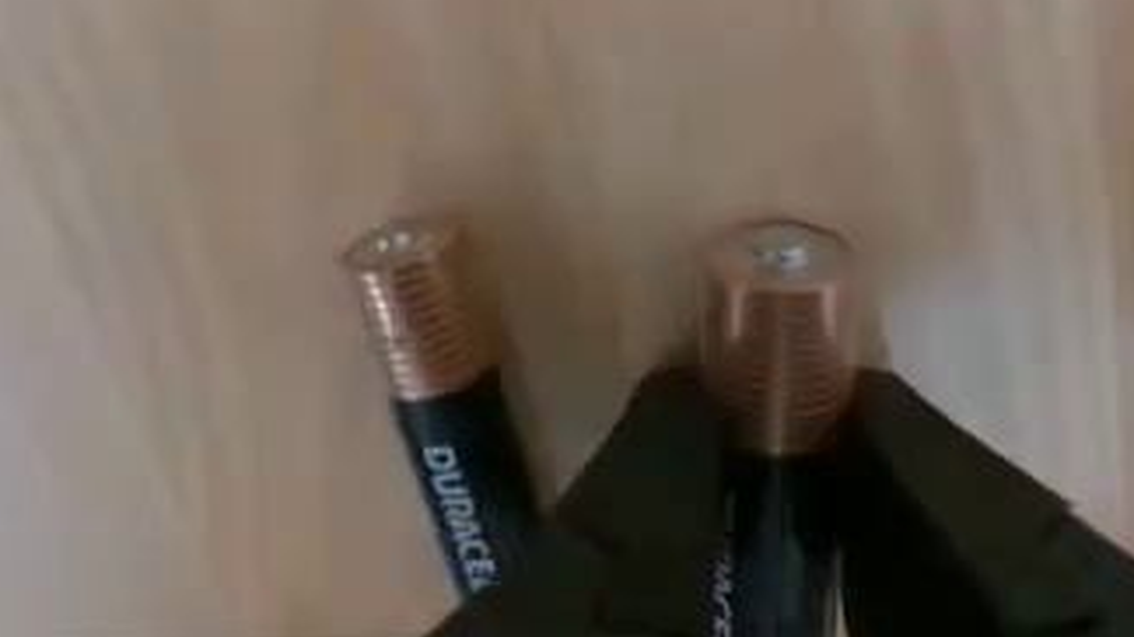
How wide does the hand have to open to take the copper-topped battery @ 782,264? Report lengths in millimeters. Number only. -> 13
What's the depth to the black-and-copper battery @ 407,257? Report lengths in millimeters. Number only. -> 89
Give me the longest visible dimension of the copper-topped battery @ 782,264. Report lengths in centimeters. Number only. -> 1.9
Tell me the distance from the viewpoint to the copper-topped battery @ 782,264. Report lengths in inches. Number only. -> 3.6
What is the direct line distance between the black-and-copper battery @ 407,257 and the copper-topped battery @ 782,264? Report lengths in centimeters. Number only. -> 3.0
